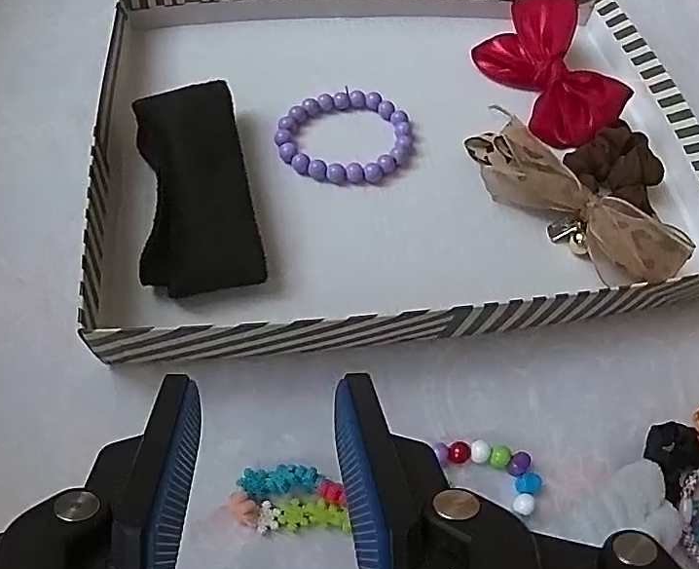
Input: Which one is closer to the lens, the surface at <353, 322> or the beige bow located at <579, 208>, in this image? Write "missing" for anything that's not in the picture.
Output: surface at <353, 322>
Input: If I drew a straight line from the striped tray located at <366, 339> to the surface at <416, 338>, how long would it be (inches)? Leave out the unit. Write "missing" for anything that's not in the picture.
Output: 0.9
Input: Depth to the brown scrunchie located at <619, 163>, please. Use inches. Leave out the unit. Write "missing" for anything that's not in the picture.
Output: 11.9
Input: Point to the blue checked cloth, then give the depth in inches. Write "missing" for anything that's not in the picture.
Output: missing
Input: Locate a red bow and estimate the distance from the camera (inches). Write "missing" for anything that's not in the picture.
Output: <550, 70>, 12.9 in
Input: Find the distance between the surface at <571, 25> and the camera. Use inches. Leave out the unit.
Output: 12.8
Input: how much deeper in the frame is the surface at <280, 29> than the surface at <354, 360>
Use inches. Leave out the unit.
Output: 3.6
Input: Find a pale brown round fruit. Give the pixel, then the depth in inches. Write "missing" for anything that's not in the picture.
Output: missing
